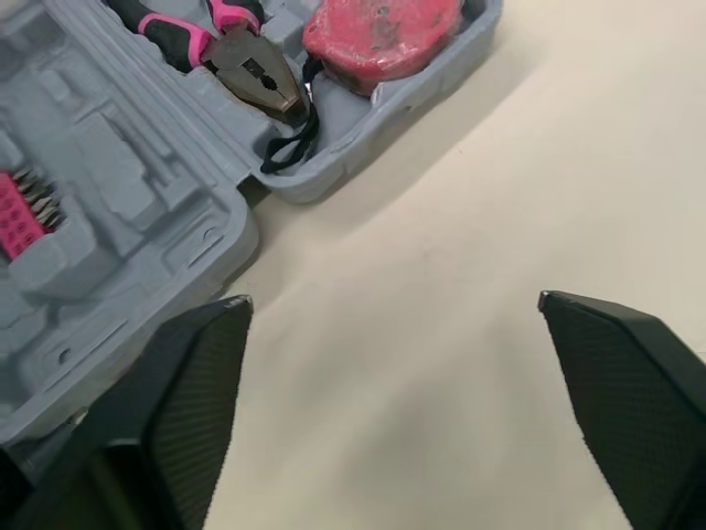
[INFO] true distance point column 125, row 87 to point column 122, row 147: 3.3 cm.
[INFO] point column 292, row 99 z distance from camera: 17.4 cm.
[INFO] point column 122, row 147 depth value: 18.1 cm.
[INFO] measured distance point column 309, row 486 to point column 53, row 392: 9.0 cm.
